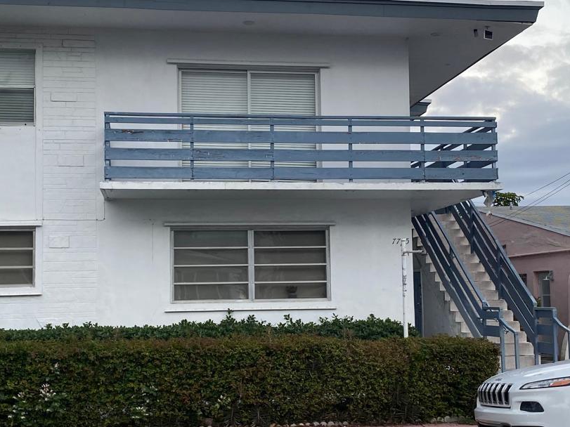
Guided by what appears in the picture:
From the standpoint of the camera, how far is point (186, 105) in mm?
14918

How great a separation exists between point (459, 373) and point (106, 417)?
4.90 meters

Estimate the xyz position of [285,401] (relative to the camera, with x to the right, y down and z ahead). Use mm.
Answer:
(0, 2559, 11681)

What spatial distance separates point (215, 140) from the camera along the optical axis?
1362 centimetres

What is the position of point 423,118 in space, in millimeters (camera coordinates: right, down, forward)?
(2302, -1580, 14441)

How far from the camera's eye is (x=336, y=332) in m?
14.1

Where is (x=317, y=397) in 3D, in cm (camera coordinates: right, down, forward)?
(44, 252, 1173)

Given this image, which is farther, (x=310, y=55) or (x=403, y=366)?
(x=310, y=55)

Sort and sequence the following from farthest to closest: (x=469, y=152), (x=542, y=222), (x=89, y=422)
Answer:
(x=542, y=222), (x=469, y=152), (x=89, y=422)

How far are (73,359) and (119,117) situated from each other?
4023 mm

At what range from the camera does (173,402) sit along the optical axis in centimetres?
1142

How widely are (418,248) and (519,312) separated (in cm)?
305

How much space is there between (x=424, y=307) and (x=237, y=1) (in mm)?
7384

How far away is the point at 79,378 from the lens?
11.3 meters

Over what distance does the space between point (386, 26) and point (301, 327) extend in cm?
533

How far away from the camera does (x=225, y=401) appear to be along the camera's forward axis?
11528mm

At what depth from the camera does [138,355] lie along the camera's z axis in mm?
11417

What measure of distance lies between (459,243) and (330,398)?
24.1ft

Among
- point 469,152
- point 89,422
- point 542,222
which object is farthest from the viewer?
point 542,222

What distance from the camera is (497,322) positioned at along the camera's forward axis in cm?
1511

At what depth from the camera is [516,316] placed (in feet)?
50.4

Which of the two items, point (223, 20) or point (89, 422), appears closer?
point (89, 422)
